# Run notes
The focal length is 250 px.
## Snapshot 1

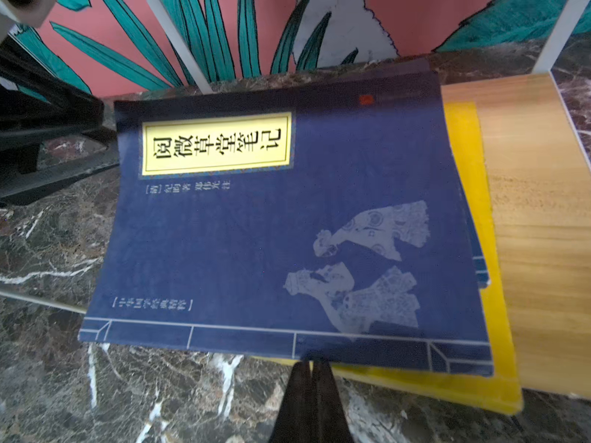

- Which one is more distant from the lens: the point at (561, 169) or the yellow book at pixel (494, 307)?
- The point at (561, 169)
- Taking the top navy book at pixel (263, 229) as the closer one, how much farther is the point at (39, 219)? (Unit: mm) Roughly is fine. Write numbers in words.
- Two hundred twenty-four millimetres
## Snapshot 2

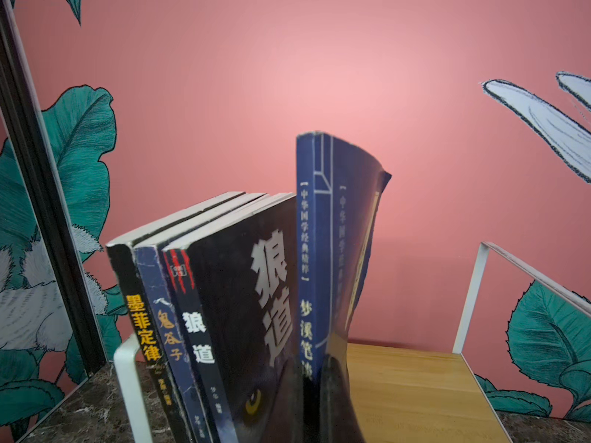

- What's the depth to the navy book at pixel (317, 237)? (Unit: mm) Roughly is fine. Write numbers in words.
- Seventy-two millimetres
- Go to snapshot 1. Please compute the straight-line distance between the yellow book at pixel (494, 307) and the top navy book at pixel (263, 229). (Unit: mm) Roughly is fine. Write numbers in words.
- One hundred two millimetres
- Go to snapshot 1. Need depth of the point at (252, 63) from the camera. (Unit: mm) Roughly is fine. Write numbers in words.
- Three hundred sixty-six millimetres
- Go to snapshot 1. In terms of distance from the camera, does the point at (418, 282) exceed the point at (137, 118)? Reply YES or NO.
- NO
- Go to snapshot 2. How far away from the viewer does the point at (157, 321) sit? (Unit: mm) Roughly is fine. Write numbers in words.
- One hundred thirty-one millimetres
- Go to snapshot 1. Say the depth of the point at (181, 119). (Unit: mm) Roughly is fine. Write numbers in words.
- One hundred fifty-five millimetres
